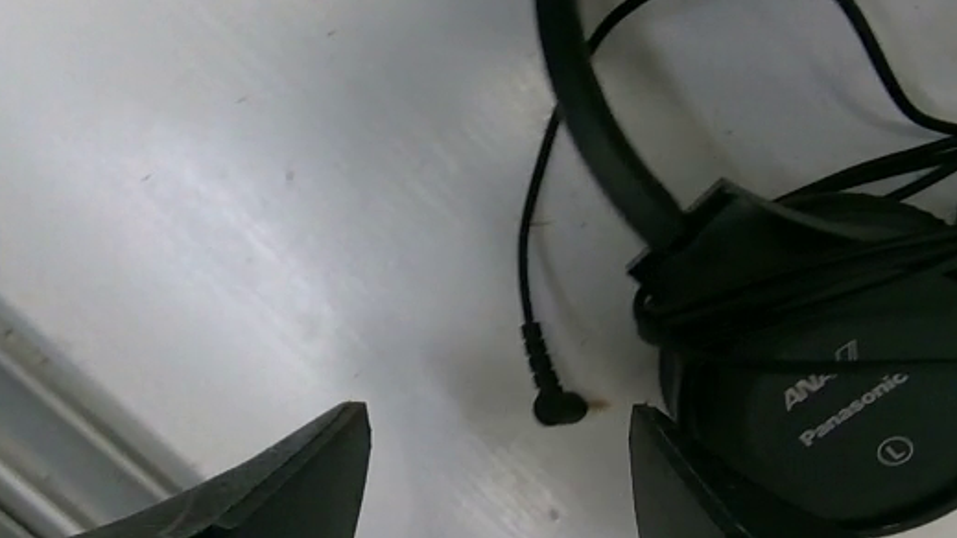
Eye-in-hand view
| the headphones distance from viewpoint | 12.9 centimetres |
| the headphones left/right of gripper | Right |
